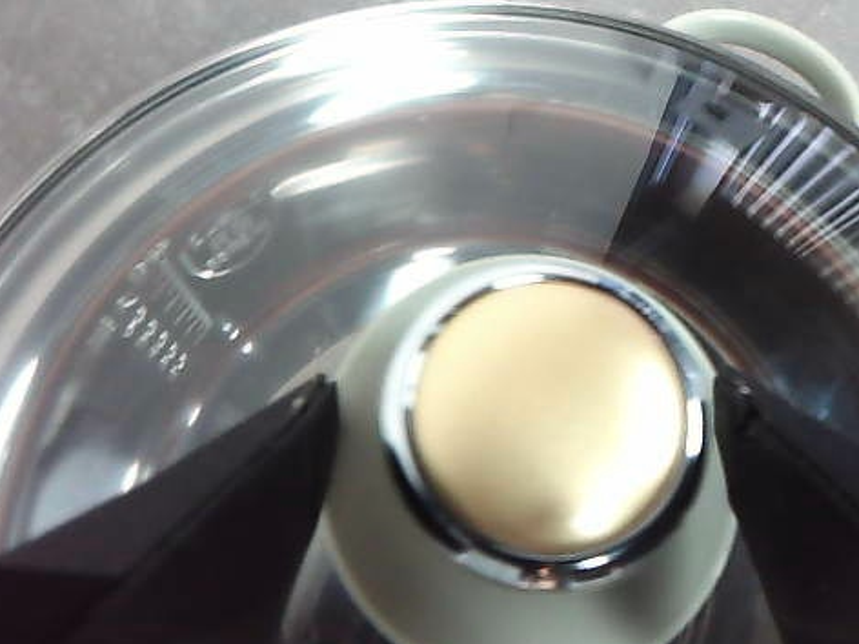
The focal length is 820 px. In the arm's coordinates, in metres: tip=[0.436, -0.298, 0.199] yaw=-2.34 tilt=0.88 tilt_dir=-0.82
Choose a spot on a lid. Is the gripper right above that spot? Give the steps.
Lid: pixel (202, 259)
Going straight down, the gripper lands at: (524, 398)
Gap right in the image ≈ -0.079 m
Gap up in the image ≈ 0.057 m
Image right, in the arm's axes = (cos(yaw), sin(yaw)) = (cos(-2.34), sin(-2.34)) = (-0.696, -0.718)
Image up, in the arm's axes = (-sin(yaw), cos(yaw)) = (0.718, -0.696)
Move = gap right × image right + gap up × image up = -0.079 × (-0.696, -0.718) + 0.057 × (0.718, -0.696) = (0.096, 0.017) m
Goal = tip + move = (0.436, -0.298) + (0.096, 0.017) = (0.532, -0.281) m
Distance to move = √(0.096² + 0.017²) = 0.097 m
Lined up (within 0.02 m)? 0.097 ≥ 0.02, so no
